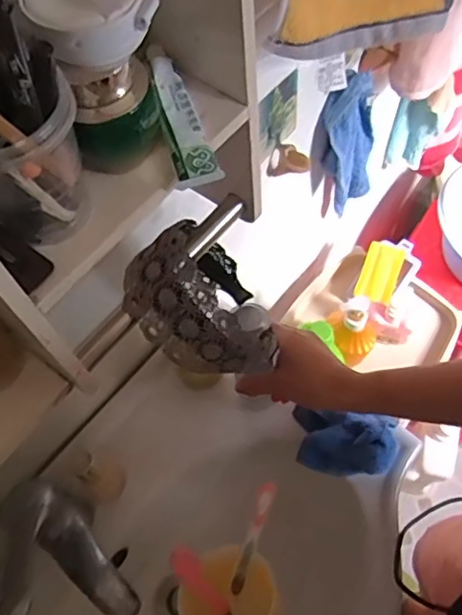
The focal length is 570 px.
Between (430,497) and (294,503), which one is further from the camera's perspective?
(430,497)

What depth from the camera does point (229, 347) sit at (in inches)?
16.49

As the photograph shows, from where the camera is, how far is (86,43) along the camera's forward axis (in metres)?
0.278

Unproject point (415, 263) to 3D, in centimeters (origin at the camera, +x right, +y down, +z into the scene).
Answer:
(31.4, -7.4, 94.5)

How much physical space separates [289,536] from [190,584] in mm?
209

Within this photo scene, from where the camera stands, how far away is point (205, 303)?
40.2 cm

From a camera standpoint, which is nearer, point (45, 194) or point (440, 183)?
point (45, 194)

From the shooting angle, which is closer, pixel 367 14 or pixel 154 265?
pixel 154 265

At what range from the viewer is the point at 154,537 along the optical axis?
0.693 meters

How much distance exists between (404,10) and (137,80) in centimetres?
26.9

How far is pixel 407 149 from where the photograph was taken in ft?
3.318

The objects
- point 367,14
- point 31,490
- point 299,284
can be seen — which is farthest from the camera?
point 299,284

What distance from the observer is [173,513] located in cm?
70.1

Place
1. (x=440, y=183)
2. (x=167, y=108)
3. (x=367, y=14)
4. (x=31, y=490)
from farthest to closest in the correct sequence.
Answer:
1. (x=440, y=183)
2. (x=31, y=490)
3. (x=367, y=14)
4. (x=167, y=108)

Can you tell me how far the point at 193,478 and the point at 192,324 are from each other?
0.356 metres

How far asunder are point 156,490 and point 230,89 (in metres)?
0.497

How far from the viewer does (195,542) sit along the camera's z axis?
0.703 meters

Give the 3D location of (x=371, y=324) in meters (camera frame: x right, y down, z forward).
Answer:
(0.227, 0.028, 0.897)

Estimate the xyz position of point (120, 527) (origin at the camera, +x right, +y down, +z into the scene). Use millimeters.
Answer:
(-128, 260, 684)

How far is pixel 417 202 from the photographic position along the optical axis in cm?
179.4

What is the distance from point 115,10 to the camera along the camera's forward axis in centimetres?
27.4

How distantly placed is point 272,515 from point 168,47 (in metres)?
0.540
